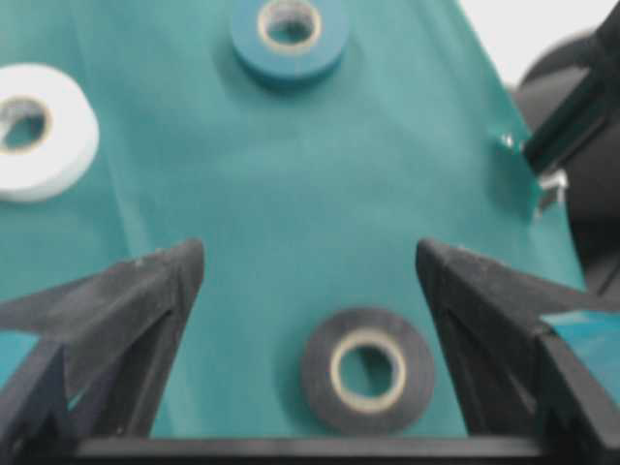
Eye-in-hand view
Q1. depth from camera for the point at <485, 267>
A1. 0.129 meters.

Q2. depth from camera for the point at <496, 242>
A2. 0.345 meters.

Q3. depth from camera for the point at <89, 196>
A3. 0.346 meters.

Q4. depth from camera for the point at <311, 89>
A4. 0.374 meters.

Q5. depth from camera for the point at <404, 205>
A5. 0.351 meters.

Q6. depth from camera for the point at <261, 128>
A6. 0.364 meters.

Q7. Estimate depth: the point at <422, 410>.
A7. 0.299 meters.

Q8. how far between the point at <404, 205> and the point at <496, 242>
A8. 0.055 meters.

